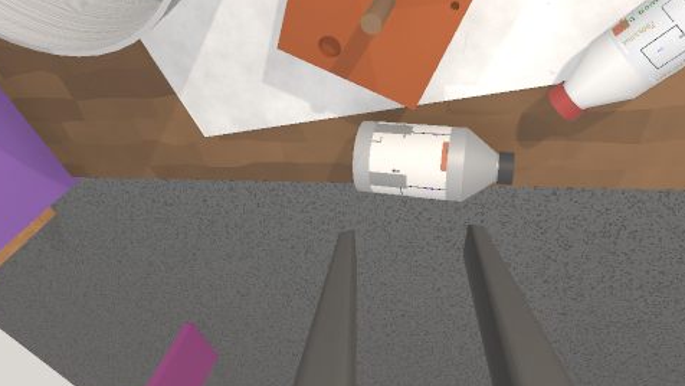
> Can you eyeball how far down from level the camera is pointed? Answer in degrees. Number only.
42
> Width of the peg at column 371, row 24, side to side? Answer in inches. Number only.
0.5
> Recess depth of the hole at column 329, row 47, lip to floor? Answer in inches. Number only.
0.3
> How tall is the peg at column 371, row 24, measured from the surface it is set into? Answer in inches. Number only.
1.7
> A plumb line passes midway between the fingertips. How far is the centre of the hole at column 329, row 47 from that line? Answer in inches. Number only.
4.6
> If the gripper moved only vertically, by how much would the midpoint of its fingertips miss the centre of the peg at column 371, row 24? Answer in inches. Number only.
2.3
